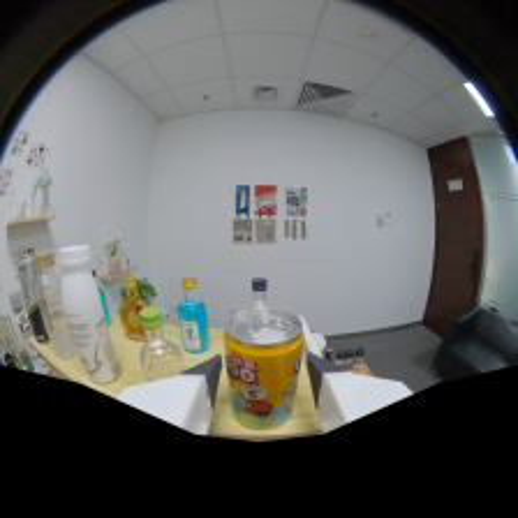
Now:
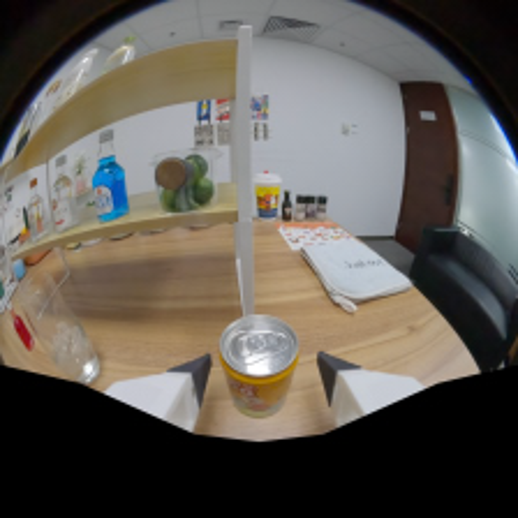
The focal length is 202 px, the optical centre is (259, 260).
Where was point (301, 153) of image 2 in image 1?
[337, 252]
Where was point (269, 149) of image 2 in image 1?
[307, 249]
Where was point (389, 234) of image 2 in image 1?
[417, 320]
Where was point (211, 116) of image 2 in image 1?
[250, 210]
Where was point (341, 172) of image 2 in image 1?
[374, 267]
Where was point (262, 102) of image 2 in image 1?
[301, 196]
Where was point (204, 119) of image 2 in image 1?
[243, 212]
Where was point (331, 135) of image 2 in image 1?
[367, 229]
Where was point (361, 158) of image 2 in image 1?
[394, 249]
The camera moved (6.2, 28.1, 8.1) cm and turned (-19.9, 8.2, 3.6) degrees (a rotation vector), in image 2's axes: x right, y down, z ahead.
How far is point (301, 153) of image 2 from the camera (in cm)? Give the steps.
Match in image 1: (337, 252)
Lens distortion: too large to triangulate
Depth: about 181.1 cm
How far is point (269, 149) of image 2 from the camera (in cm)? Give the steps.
Match in image 1: (307, 249)
Lens distortion: too large to triangulate
Depth: about 174.8 cm
